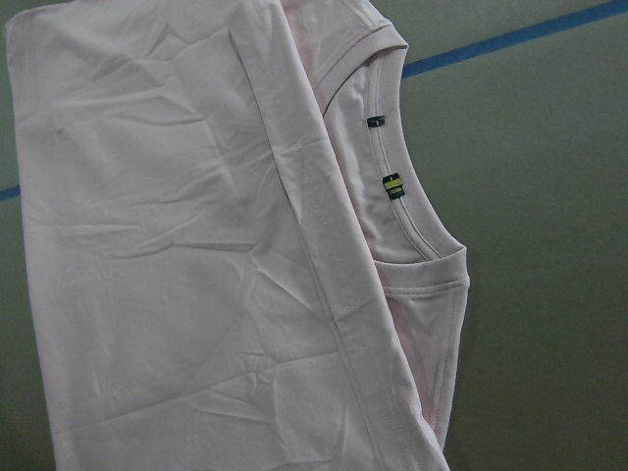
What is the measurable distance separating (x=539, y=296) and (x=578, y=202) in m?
0.064

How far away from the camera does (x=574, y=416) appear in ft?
0.882

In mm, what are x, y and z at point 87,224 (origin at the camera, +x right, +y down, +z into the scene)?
(-198, -9, 396)

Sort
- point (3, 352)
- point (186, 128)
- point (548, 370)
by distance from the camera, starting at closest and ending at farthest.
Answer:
point (548, 370) → point (186, 128) → point (3, 352)

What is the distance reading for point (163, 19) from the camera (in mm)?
404

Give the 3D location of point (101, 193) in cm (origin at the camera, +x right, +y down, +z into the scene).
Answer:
(-18.6, -3.5, 39.6)

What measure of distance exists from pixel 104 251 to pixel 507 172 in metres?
0.323

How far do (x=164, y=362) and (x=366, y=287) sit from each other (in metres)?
0.171

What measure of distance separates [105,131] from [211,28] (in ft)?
0.428

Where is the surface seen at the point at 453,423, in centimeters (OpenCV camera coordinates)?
(8.8, 12.1, 28.9)

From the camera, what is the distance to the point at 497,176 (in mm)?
302

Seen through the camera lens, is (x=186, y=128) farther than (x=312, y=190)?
Yes

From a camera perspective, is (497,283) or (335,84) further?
(335,84)

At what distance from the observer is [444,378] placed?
0.293 m

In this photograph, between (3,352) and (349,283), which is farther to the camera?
(3,352)

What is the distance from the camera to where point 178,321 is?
0.356 m

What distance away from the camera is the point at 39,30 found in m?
0.449

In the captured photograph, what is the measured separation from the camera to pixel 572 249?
11.11 inches

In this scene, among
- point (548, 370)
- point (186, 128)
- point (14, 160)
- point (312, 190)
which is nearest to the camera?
point (548, 370)

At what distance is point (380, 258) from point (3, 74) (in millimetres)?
427

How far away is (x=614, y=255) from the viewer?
274 millimetres

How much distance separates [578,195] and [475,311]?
0.319 ft

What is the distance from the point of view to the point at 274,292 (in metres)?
0.336
